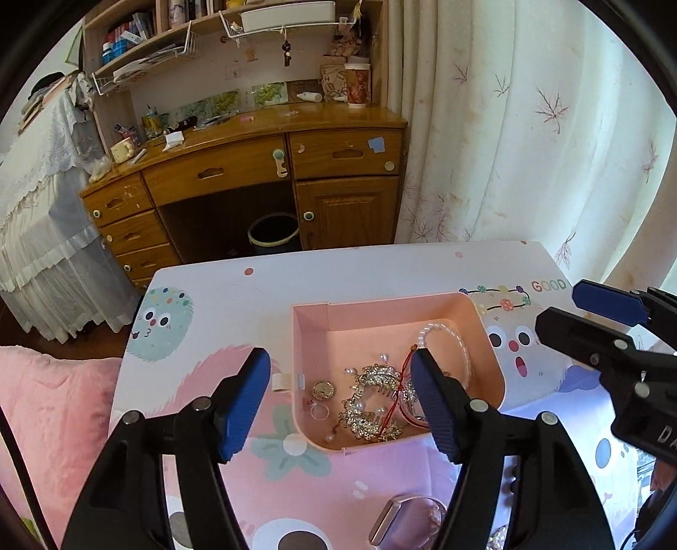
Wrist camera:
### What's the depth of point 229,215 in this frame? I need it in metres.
The camera is separated from point 229,215 by 1.210 metres.

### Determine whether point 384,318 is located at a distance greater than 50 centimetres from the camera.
No

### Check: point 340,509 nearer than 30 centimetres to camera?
Yes

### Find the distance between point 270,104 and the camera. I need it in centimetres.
The z-distance from the camera to point 270,104 is 94.5 centimetres.

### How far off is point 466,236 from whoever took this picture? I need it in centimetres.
Relative to the camera, point 466,236 sits at a depth of 45.3 centimetres.

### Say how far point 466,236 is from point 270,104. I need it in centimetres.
Measured point to point, point 466,236 and point 270,104 are 104.0 centimetres apart.

